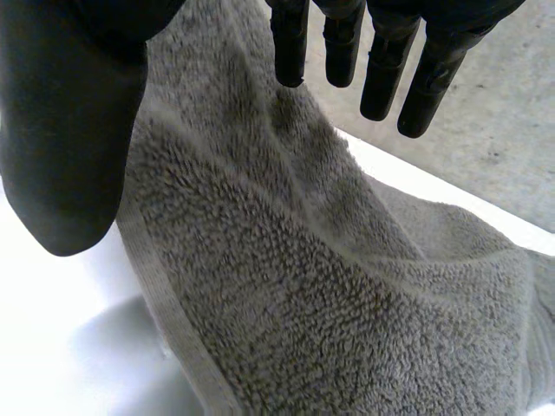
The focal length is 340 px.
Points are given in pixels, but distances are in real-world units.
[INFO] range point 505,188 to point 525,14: 10.7 inches
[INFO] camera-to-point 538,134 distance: 21.3 inches
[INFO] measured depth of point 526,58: 21.0 inches
